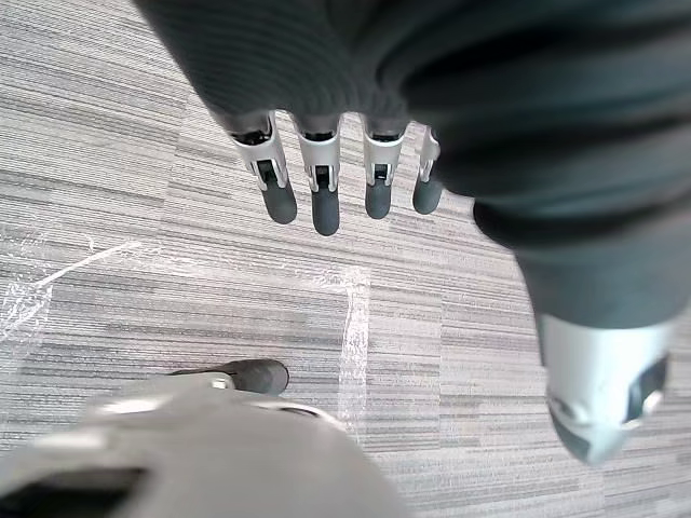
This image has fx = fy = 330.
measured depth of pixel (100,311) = 46.6 cm
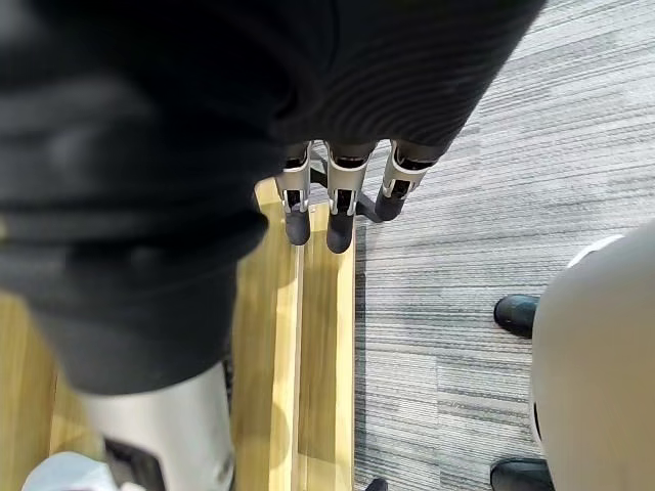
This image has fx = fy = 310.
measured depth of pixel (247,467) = 38.9 cm
